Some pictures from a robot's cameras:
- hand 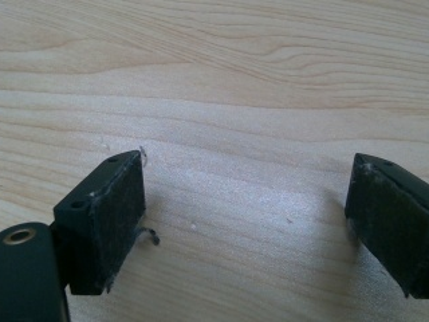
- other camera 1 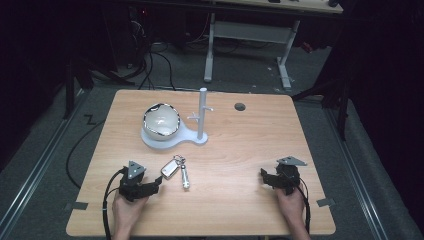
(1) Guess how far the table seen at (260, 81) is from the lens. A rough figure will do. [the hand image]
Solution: 13 cm
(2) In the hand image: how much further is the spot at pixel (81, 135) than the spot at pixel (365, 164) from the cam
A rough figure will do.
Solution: 4 cm
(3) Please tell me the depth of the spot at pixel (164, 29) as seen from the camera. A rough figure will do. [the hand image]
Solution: 15 cm
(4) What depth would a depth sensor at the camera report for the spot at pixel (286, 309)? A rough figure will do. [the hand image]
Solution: 9 cm
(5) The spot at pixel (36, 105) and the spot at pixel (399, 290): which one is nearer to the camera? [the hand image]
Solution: the spot at pixel (399, 290)
